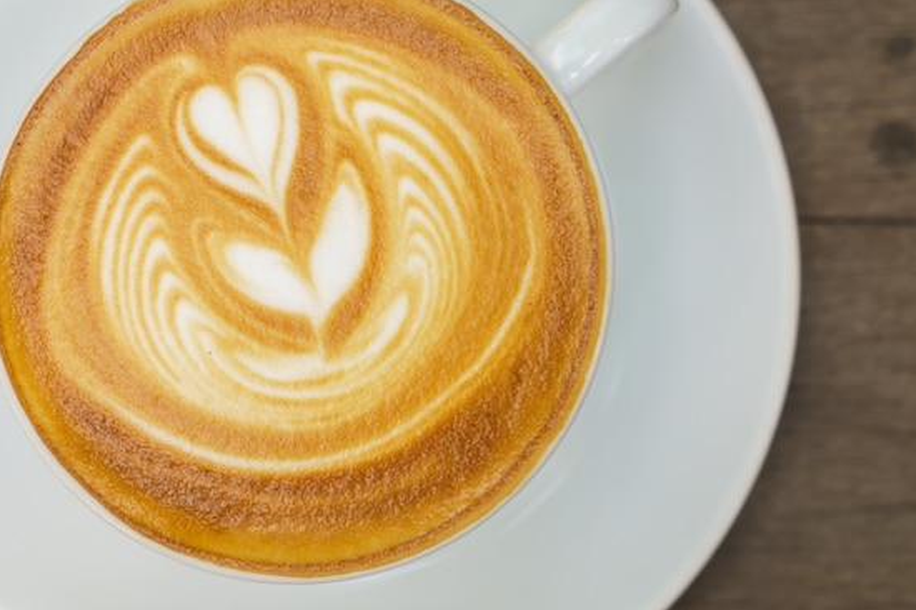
What is the true 3D distance from the white coffee cup at (552, 59) to the cup rim at (523, 480)?
a) 10.7 centimetres
b) 6.9 centimetres
b)
Ignore everything else; how wide is the cup rim?
a) 2.7 centimetres
b) 10.3 centimetres
c) 19.8 centimetres
d) 5.3 centimetres
b)
In three-dimensional space, how far apart are the ceramic cup at (335, 275) and the cup handle at (605, 27)?
a) 2.7 centimetres
b) 5.9 centimetres
c) 8.7 centimetres
d) 4.0 centimetres
b)
